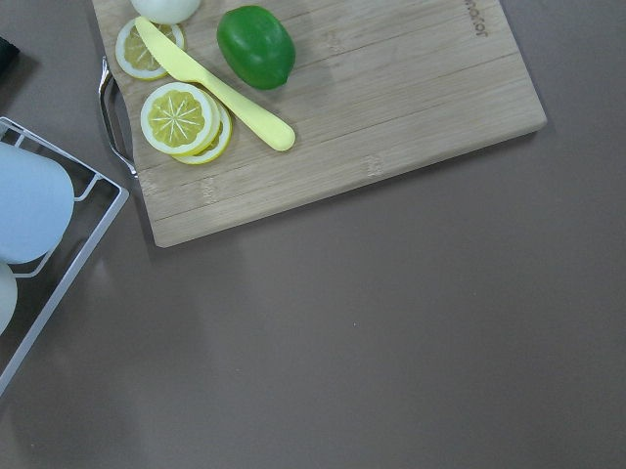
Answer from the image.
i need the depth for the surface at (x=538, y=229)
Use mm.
365

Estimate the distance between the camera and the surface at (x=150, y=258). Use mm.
375

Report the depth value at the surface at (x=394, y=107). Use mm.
367

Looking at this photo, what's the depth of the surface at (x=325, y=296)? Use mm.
365

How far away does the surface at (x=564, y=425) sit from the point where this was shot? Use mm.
347

